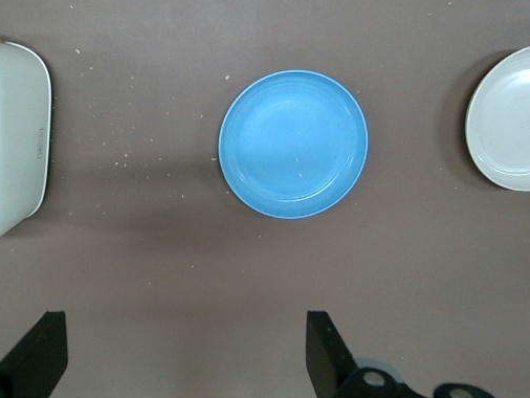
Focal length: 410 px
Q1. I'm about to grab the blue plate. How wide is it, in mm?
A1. 199

